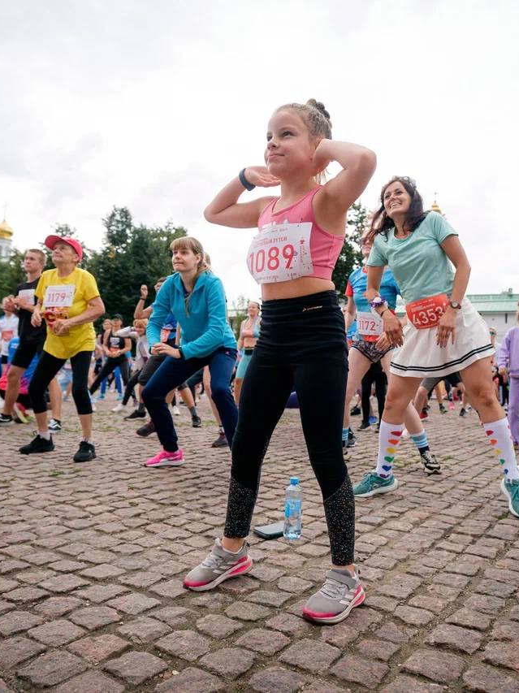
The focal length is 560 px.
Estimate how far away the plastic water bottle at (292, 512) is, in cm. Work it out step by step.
Edges: (294, 476), (292, 540)
Real span ≈ 38.6 cm
Apparent span = √((294 - 292)² + (540 - 476)²) = 64 px
Depth = focal length × real span / apparent span = 560 × 38.6 / 64 = 337.8 cm
